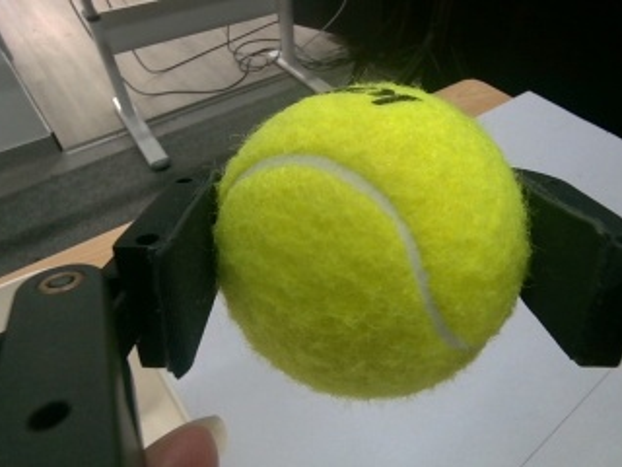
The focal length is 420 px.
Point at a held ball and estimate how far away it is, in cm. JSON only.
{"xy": [372, 238], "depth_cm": 7.7}
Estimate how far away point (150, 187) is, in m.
1.49
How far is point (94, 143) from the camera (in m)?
1.65
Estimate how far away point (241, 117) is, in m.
1.79
